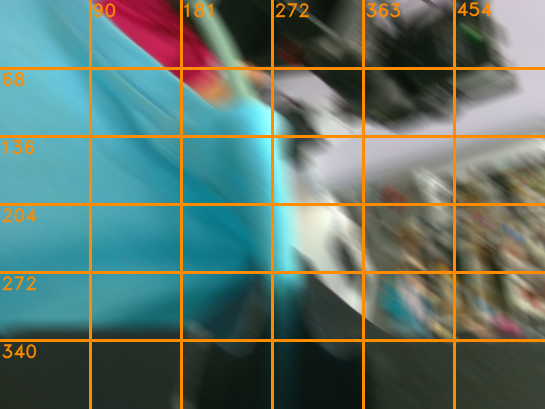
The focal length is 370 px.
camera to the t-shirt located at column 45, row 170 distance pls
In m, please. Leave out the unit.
0.172
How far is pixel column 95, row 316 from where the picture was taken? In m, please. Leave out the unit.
0.151
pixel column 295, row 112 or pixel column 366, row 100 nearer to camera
pixel column 366, row 100
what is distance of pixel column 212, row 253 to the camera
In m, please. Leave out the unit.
0.163
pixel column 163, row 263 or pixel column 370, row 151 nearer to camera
pixel column 163, row 263
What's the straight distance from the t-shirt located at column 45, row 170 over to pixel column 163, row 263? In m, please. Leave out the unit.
0.071
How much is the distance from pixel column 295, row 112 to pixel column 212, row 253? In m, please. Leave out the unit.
0.405
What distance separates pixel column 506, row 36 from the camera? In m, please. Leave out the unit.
0.667
